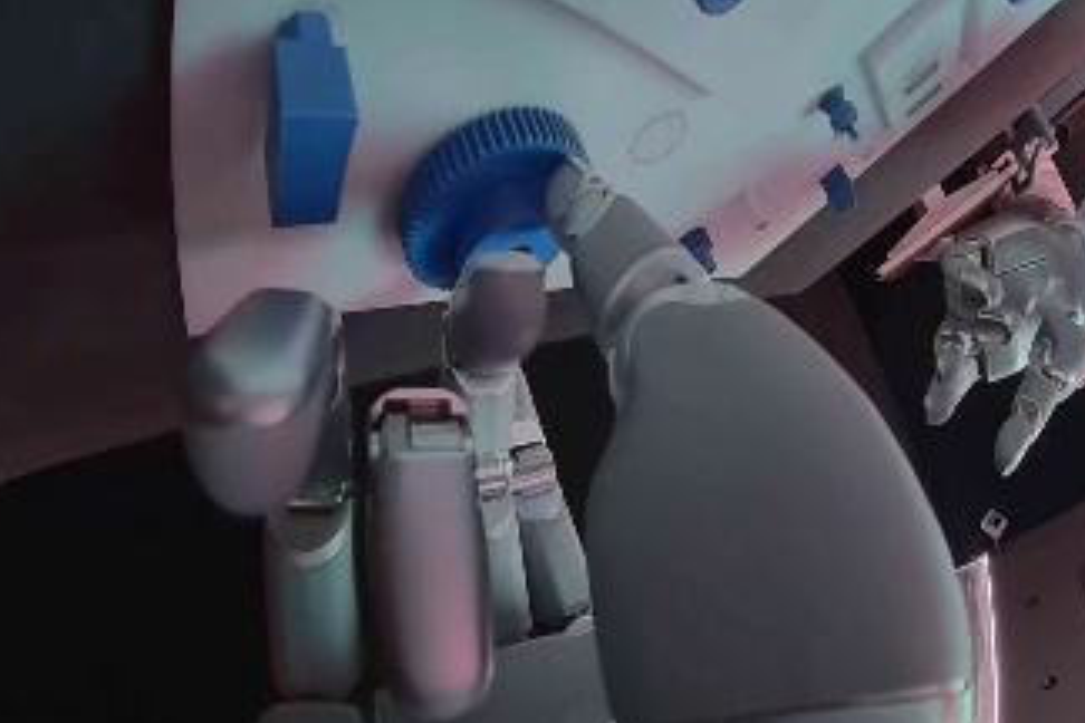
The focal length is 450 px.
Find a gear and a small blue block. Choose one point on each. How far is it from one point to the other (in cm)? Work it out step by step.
Gear: at (490, 182), depth ≈ 11.2 cm
Small blue block: at (313, 118), depth ≈ 5.4 cm
Gap across the image ≈ 1.6 cm
Depth gap = 11.2 - 5.4 = 5.8 cm
Distance = sqrt(gap across the image^2 + depth gap^2) = sqrt(1.6^2 + 5.8^2) = 6.0 cm
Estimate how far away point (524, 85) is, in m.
0.10
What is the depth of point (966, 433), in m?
2.17
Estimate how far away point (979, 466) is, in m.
2.12
